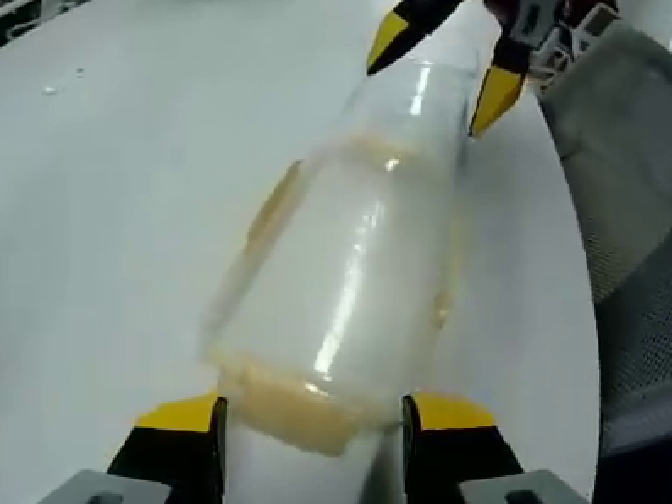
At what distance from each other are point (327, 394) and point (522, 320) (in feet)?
0.382

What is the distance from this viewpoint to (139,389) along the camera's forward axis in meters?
0.141

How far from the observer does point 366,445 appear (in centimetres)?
13.9

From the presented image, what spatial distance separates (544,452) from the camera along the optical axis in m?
0.135

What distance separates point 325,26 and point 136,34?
31.2 cm

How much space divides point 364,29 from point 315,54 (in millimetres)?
153

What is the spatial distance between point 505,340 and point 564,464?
0.079 metres

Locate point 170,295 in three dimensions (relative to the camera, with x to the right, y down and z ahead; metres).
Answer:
(-0.087, 0.024, 0.175)

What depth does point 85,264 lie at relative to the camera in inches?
7.00

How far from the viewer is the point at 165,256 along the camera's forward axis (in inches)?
7.43

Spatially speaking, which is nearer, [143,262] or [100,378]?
[100,378]

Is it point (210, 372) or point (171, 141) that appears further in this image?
point (171, 141)

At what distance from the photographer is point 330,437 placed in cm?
14.0

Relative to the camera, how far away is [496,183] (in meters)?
0.257

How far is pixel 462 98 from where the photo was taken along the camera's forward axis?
1.141ft

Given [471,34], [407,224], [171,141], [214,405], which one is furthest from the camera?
[471,34]

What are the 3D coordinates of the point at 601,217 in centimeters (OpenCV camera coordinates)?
(25.0, -2.8, 26.7)

